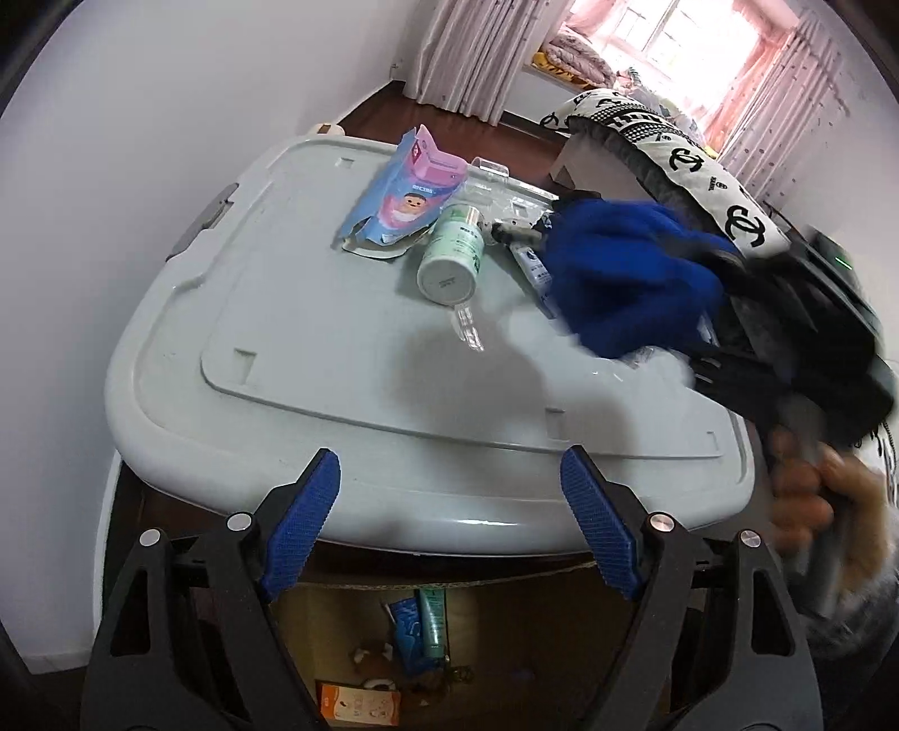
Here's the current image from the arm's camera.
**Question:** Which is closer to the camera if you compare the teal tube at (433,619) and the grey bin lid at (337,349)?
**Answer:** grey bin lid

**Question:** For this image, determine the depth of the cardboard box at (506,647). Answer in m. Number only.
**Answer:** 0.411

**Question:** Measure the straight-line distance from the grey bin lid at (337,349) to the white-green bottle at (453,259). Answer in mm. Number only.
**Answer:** 109

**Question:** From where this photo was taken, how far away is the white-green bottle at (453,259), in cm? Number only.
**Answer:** 25.5

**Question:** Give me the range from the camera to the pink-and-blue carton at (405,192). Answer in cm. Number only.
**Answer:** 30.4

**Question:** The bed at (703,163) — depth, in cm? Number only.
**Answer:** 54.8

